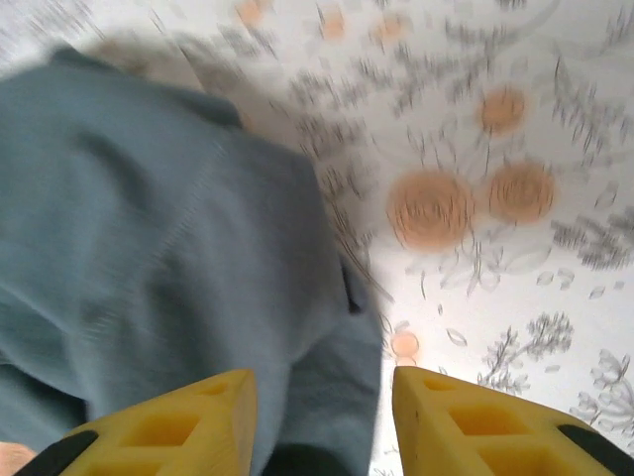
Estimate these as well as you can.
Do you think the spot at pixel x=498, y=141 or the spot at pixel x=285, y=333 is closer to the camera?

the spot at pixel x=285, y=333

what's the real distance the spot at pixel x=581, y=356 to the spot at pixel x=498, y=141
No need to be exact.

102mm

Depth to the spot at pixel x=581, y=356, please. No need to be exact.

168mm

